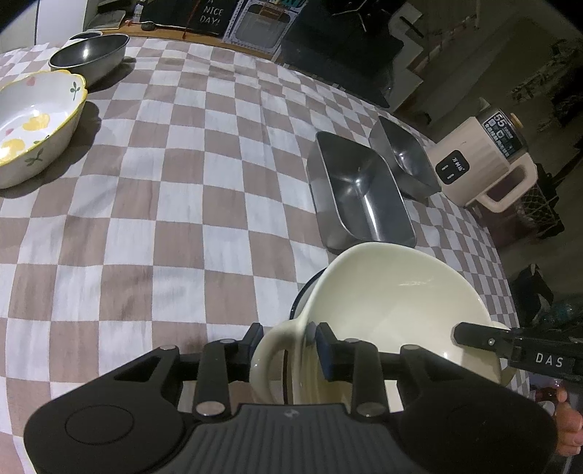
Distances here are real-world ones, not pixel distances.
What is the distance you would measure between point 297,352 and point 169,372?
65 millimetres

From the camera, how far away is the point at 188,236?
0.640ft

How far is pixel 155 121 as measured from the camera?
0.727 ft

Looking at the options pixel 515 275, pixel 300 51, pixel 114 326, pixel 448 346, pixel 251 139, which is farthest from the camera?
pixel 515 275

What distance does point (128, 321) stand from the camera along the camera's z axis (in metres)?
0.151

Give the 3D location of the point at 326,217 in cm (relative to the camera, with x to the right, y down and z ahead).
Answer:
(3.2, -4.4, 24.0)

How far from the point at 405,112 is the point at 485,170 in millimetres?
2405

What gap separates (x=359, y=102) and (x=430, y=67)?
7.161 ft

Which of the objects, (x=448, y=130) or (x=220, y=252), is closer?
(x=220, y=252)

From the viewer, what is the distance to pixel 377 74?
1585 mm

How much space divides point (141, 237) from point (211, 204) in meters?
0.065

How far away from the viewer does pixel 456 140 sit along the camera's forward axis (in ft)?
1.338

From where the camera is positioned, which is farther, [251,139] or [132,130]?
[251,139]

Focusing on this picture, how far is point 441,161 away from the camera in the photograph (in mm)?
441

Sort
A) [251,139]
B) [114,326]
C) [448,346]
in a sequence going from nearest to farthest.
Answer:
[114,326] < [448,346] < [251,139]

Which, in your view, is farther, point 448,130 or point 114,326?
point 448,130

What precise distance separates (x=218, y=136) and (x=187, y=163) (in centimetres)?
5.4

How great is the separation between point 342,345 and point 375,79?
7.177 feet

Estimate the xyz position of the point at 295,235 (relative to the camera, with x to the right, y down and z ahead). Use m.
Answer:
(0.004, -0.028, 0.242)

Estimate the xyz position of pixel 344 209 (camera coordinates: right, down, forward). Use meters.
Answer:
(0.058, -0.062, 0.291)

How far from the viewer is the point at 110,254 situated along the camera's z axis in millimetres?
161

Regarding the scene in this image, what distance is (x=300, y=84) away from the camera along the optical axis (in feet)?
1.230

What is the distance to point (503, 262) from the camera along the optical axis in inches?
65.19
